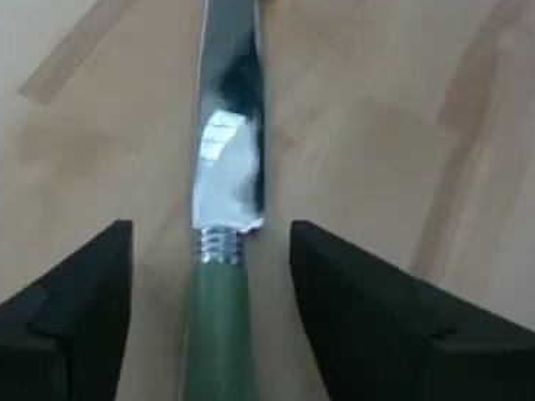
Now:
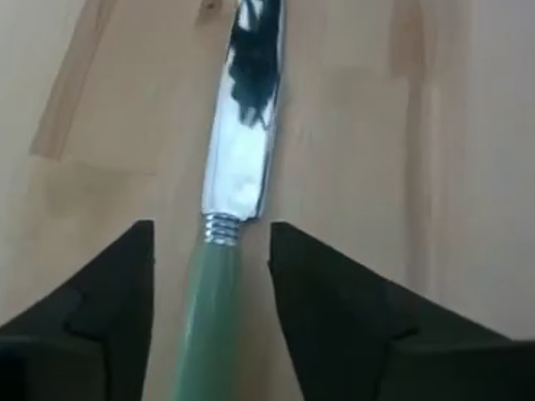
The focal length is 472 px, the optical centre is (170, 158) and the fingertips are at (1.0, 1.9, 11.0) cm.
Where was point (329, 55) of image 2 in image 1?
[372, 82]
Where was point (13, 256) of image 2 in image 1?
out of view
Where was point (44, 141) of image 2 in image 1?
[36, 85]
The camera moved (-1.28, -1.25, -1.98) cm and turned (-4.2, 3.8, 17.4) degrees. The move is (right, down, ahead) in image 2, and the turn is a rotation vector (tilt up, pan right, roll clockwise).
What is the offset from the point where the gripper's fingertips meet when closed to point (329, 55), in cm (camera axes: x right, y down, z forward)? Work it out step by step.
In image 1: (372, 82)
Lens distortion: small
With the camera's turn undone = (372, 82) rotated by (4.2, -3.8, -17.4) degrees = (303, -4)
Disparity in y = -4 − 55 = -59 px
Pixels from centre = -4 − 158 = -162 px
Depth = (focal length × move down − pixels from centre × move ahead) ÷ disparity = (472 × (-1.25) − (-162) × (-1.98)) ÷ (-59) = (-590 − 320.76) ÷ (-59) = -910.76 ÷ (-59) = 15.4 cm
Right of the camera = (x − centre x) × depth ÷ focal length = (329 − 170) × 15.4 ÷ 472 = 5.2 cm
Down from the camera = (y − centre y) × depth ÷ focal length = (55 − 158) × 15.4 ÷ 472 = -3.4 cm
From the fingertips = (right, down, depth) − fingertips = (5.2, -3.4, 15.4) − (1.0, 1.9, 11.0) = (4.2, -5.3, 4.4) cm
Between the fingers? no
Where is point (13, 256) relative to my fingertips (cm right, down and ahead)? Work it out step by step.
In image 1: out of view, so can't triangulate
Depth ≈ 14.3 cm
Right of the camera = (x − centre x) × depth ÷ focal length = (13 − 170) × 14.3 ÷ 472 = -4.8 cm
Down from the camera = (y − centre y) × depth ÷ focal length = (256 − 158) × 14.3 ÷ 472 = 3.0 cm
From the fingertips = (right, down, depth) − fingertips = (-4.8, 3.0, 14.3) − (1.0, 1.9, 11.0) = (-5.8, 1.1, 3.3) cm
Between the fingers? no
